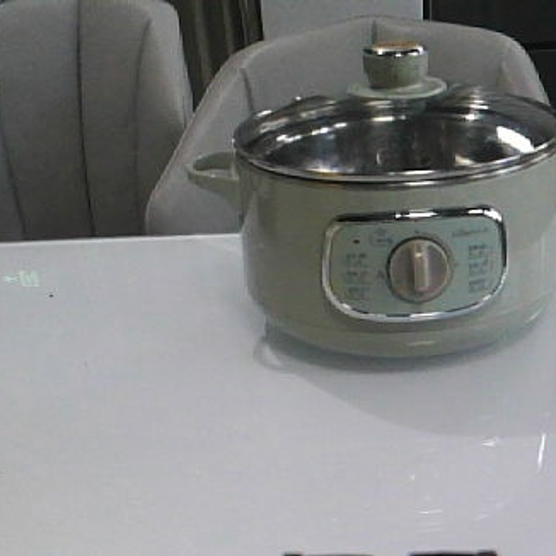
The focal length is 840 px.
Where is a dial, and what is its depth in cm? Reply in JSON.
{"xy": [418, 265], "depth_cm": 52.9}
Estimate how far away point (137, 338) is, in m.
0.66
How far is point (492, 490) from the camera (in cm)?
47.4
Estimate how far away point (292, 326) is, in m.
0.59
